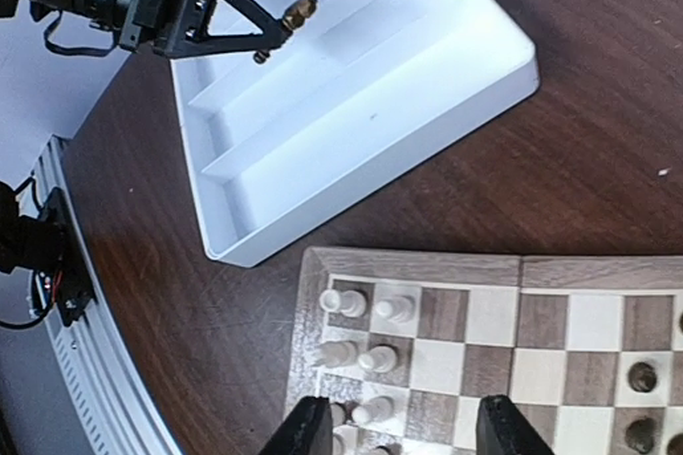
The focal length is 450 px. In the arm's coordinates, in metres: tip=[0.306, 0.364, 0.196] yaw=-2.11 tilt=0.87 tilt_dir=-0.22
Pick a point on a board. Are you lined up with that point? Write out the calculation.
Board: at (500, 324)
Going straight down, the gripper lands at: (504, 379)
Error right in the image: about 0.000 m
Error up in the image: about 0.031 m
Image right, in the arm's axes = (cos(yaw), sin(yaw)) = (cos(-2.11), sin(-2.11)) = (-0.513, -0.858)
Image up, in the arm's axes = (-sin(yaw), cos(yaw)) = (0.858, -0.513)
Move = error right * image right + error up * image up = 0.000 * (-0.513, -0.858) + 0.031 * (0.858, -0.513) = (0.027, -0.016) m
Target = tip + move = (0.306, 0.364) + (0.027, -0.016) = (0.333, 0.348) m
Distance to move = sqrt(0.027^2 + (-0.016)^2) = 0.031 m
Lined up (within 0.02 m)? 0.031 >= 0.02, so no
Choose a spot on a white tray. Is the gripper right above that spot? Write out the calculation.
White tray: at (409, 56)
Going straight down, the gripper lands at: (504, 379)
Error right in the image: about -0.053 m
Error up in the image: about 0.236 m
Image right, in the arm's axes = (cos(yaw), sin(yaw)) = (cos(-2.11), sin(-2.11)) = (-0.513, -0.858)
Image up, in the arm's axes = (-sin(yaw), cos(yaw)) = (0.858, -0.513)
Move = error right * image right + error up * image up = -0.053 * (-0.513, -0.858) + 0.236 * (0.858, -0.513) = (0.230, -0.076) m
Target = tip + move = (0.306, 0.364) + (0.230, -0.076) = (0.536, 0.288) m
Distance to move = sqrt(0.230^2 + (-0.076)^2) = 0.242 m
Lined up (within 0.02 m)? 0.242 >= 0.02, so no
